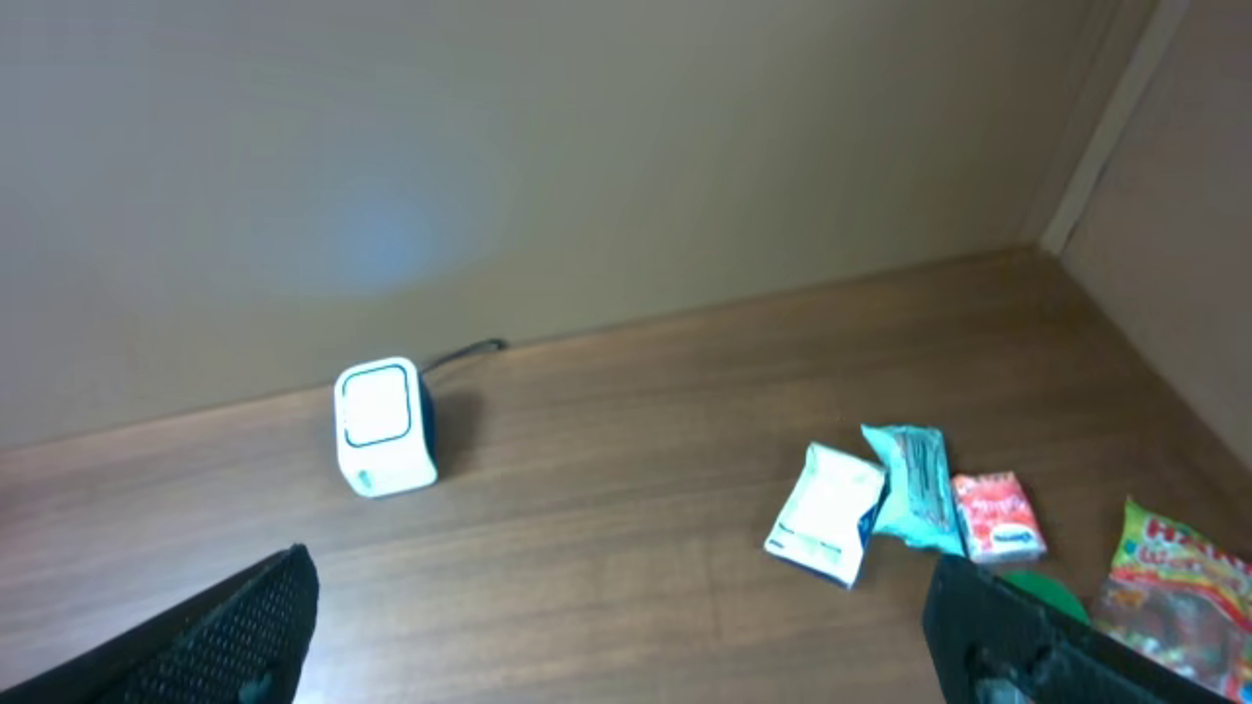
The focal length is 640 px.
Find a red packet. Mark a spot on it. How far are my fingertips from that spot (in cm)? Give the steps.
Where the fingertips would meet: at (618, 582), depth: about 9.5 cm
Red packet: at (994, 513), depth: about 53.8 cm
Forward = object depth - fingertip depth = 53.8 - 9.5 = 44.3 cm
Right of the fingertips: about 32.0 cm
Down from the fingertips: about 10.5 cm
Total distance = sqrt(forward^2 + right^2 + down^2) = sqrt(44.3^2 + 32.0^2 + 10.5^2) = 55.6 cm
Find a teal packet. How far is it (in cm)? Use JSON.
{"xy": [914, 485], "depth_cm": 55.6}
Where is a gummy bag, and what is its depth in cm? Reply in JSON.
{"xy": [1174, 585], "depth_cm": 49.0}
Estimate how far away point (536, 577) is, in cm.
59.6
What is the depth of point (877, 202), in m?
0.70
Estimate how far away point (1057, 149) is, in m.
0.68
